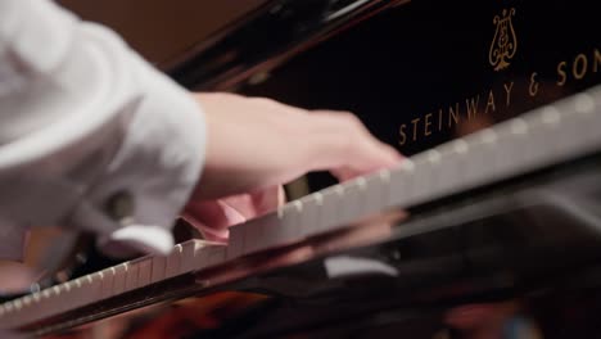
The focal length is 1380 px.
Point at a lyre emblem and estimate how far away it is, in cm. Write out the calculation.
Pixel: (502, 41)
Edges: (498, 69), (509, 9)
Size in the image = √((509 - 498)² + (69 - 9)²) = 61 px
Actual size ≈ 3.2 cm
Depth = focal length · actual size / size in the image = 1380 · 3.2 / 61 = 72.4 cm
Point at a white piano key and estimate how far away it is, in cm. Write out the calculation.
Pixel: (402, 185)
Edges: (397, 207), (407, 159)
Size in the image = √((407 - 397)² + (207 - 159)²) = 49 px
Actual size ≈ 2.1 cm
Depth = focal length · actual size / size in the image = 1380 · 2.1 / 49 = 59.1 cm
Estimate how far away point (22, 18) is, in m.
0.567
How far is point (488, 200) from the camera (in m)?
0.567
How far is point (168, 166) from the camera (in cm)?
60.1
